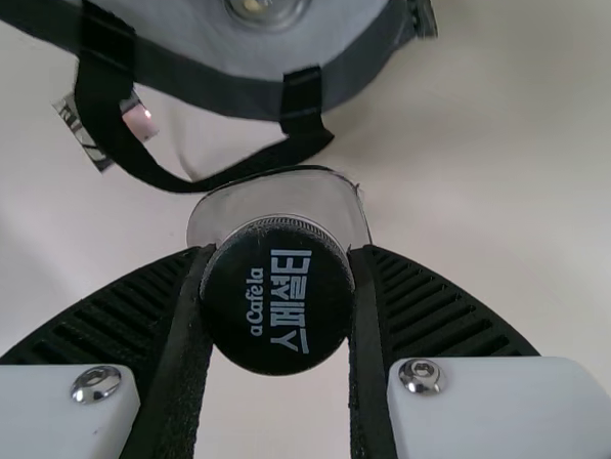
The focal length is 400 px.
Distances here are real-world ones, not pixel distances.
The distance from point <318, 42> to point <502, 155> is 166 millimeters.
Seen from the camera, point <318, 42> lies at a depth of 245 millimeters.
Between point <51, 358> and point <312, 316>, the one lying at greater depth is point <312, 316>.
As the crow flies, point <210, 328> to point <275, 163> is 226 millimeters.
Taking depth into account, point <385, 87> and point <312, 316> are 260 millimeters apart.
Point <210, 328> and point <385, 87> differ in depth, and the closer of them is point <210, 328>.
